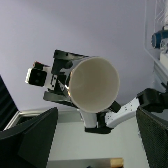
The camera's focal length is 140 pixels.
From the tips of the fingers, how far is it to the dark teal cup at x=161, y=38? 39.1 centimetres
